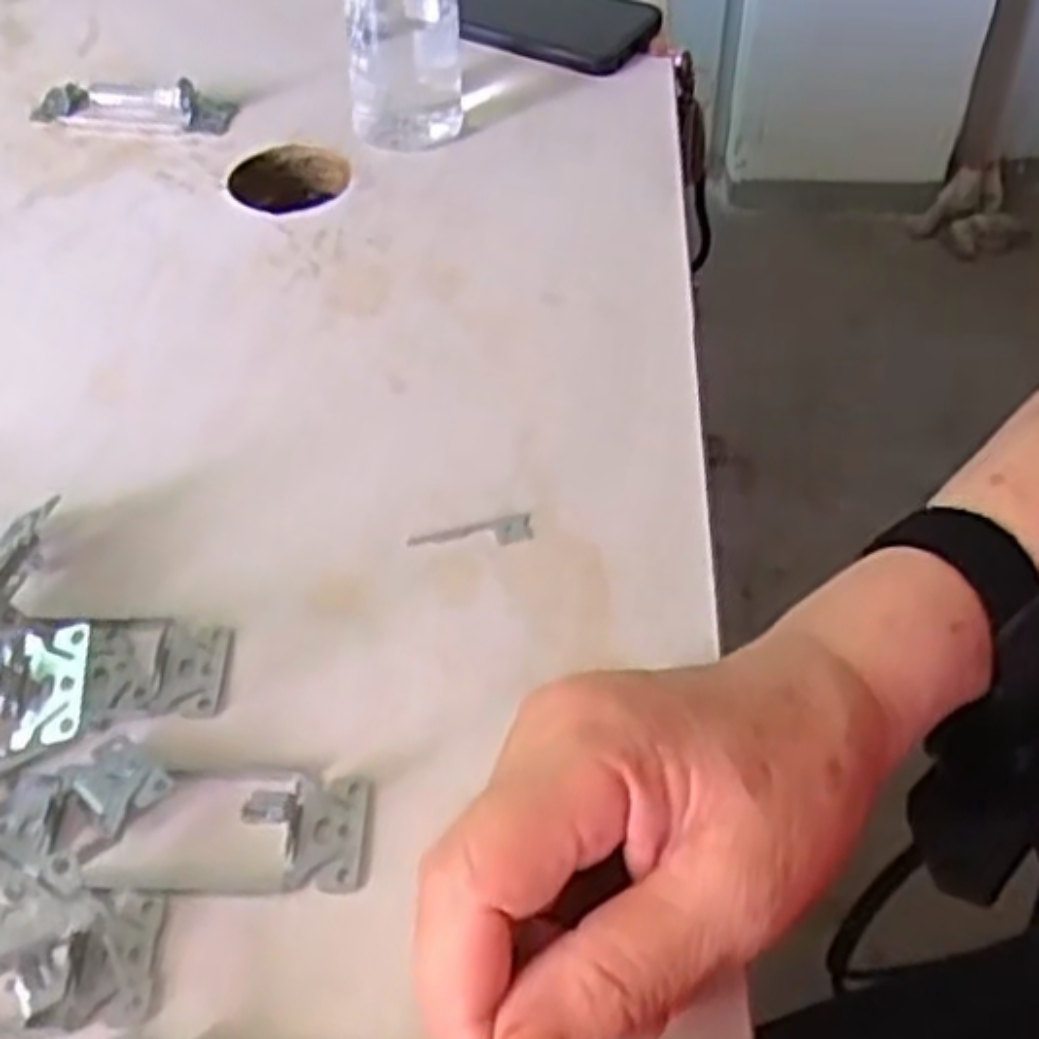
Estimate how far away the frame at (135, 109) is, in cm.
64.3
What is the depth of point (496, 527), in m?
0.422
